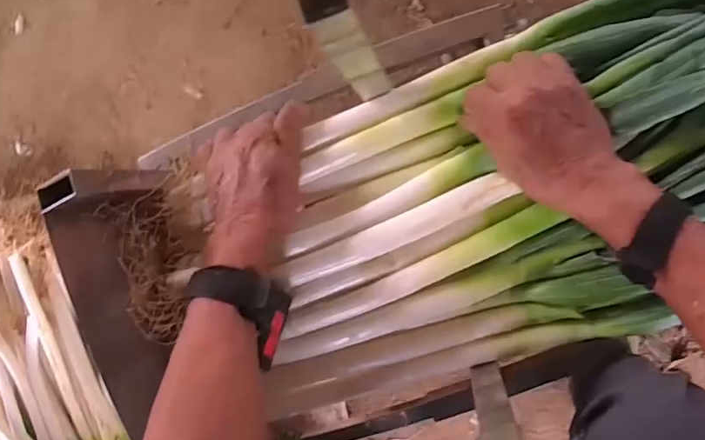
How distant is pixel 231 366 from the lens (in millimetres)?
329

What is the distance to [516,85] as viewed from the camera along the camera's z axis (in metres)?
0.364

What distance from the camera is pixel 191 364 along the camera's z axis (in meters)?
0.322

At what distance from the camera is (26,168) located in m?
0.783

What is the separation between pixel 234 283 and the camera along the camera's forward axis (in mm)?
371

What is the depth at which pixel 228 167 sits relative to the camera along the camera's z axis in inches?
17.36

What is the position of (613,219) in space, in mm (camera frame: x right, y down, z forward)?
(172, -1, 325)

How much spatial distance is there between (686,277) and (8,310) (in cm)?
88.1

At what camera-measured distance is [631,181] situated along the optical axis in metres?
0.332

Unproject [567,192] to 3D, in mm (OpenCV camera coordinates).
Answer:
(146, -20, 346)

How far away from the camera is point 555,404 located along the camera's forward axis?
63.5 centimetres

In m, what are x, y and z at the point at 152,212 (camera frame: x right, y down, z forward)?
(-0.187, -0.008, 0.475)

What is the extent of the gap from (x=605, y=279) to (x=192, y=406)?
0.317 metres

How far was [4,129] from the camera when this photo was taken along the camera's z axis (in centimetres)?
78.6

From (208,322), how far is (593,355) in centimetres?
34.6
